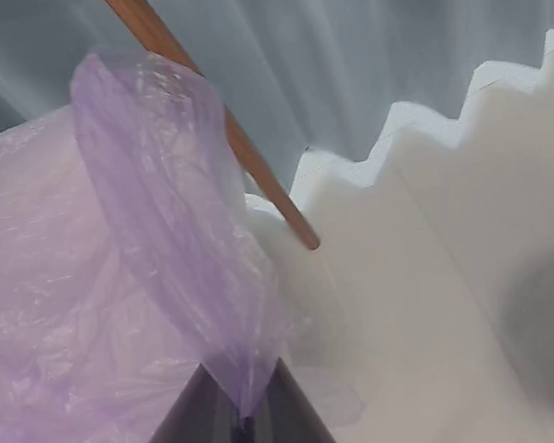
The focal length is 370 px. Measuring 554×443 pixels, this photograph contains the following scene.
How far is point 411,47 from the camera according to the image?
0.556 m

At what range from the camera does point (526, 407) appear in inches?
16.40

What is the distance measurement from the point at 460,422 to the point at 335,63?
20.18 inches

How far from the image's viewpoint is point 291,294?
24.88 inches

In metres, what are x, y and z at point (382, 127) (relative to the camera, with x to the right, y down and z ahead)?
(0.205, -0.174, 0.678)

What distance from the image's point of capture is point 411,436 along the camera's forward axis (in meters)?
0.454

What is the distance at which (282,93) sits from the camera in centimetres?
59.1

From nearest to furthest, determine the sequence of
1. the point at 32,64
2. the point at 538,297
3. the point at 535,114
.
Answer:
the point at 32,64 < the point at 538,297 < the point at 535,114

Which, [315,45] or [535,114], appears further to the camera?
[535,114]

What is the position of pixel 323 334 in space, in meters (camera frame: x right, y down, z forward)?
(0.074, 0.177, 0.573)

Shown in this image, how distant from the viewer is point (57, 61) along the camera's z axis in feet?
1.338

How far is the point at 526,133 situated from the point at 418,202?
0.248 meters

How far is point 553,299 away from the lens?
0.464 metres

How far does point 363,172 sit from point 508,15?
0.406 m

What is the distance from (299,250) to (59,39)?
1.691 ft

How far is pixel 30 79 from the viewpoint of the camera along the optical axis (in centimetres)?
39.3

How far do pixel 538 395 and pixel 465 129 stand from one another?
46.6cm

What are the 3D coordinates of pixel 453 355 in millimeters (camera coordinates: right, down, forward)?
(248, 191, 488)

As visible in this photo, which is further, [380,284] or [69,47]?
[380,284]

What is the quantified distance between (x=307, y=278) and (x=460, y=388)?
29.1cm

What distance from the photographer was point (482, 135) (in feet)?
2.082

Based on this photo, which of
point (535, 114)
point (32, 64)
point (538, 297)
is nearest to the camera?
point (32, 64)

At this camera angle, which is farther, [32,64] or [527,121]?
[527,121]
